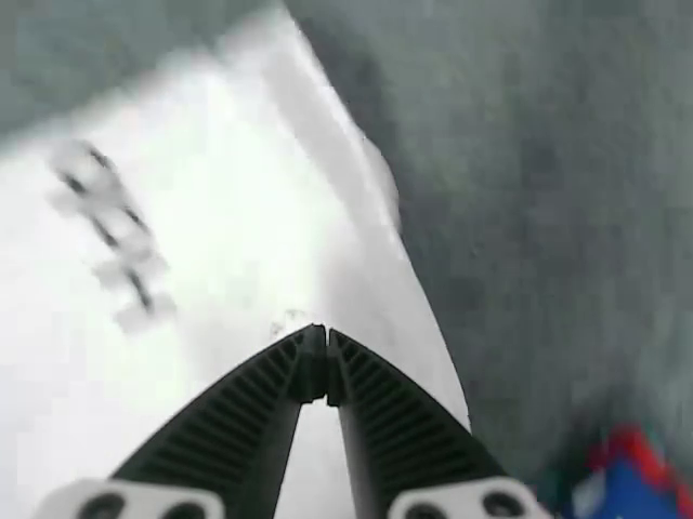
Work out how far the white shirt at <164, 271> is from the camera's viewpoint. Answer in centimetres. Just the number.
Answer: 15.3
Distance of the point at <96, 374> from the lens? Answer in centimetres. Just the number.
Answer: 15.4
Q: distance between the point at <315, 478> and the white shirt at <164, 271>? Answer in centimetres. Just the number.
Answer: 8.7
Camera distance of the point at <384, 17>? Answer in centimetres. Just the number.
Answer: 15.3
